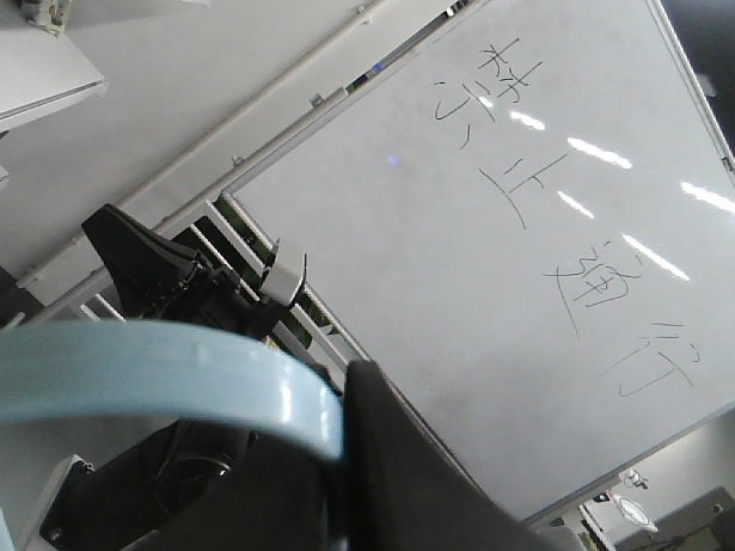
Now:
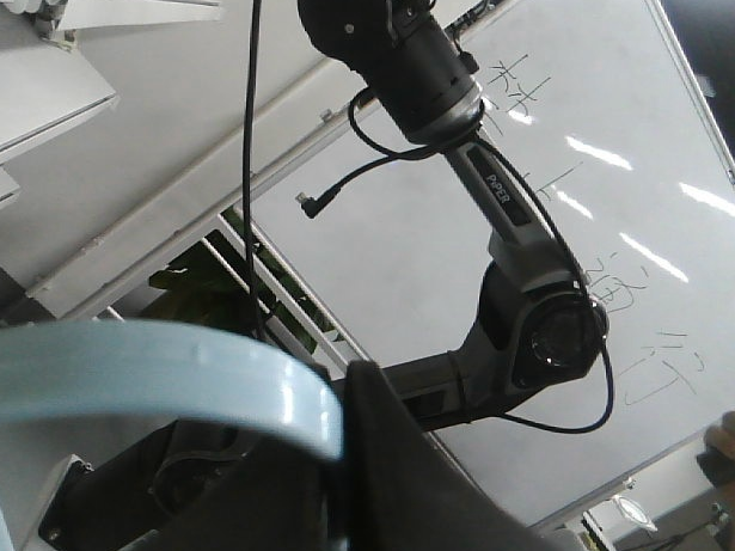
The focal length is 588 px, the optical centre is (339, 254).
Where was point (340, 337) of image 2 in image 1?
[334, 330]
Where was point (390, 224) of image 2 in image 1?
[380, 211]
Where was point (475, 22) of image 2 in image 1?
[465, 5]
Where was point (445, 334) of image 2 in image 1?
[440, 324]
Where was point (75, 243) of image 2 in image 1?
[66, 233]
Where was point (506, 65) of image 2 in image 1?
[497, 49]
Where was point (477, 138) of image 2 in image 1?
moved
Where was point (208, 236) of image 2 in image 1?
[197, 222]
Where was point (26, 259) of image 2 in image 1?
[17, 248]
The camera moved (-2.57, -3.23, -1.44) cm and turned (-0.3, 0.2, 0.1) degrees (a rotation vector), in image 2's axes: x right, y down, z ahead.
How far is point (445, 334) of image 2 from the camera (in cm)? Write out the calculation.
Same point in image 1: (440, 324)
Lens distortion: small
Corrected for the turn = (440, 324) rotated by (0.3, -0.2, -0.1) degrees = (438, 321)
Disparity in y = 321 - 334 = -13 px
Pixels from centre = 321 - 254 = 67 px
Depth = (focal length · move down - pixels from centre · move ahead) / disparity = (588 · (-3.23) - 67 · (-1.44)) / (-13) = (-1899.24 - (-96.48)) / (-13) = -1802.76 / (-13) = 138.7 cm
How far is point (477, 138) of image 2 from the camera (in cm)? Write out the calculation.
Same point in image 1: it moved, so can't triangulate
Estimated depth ≈ 39.7 cm
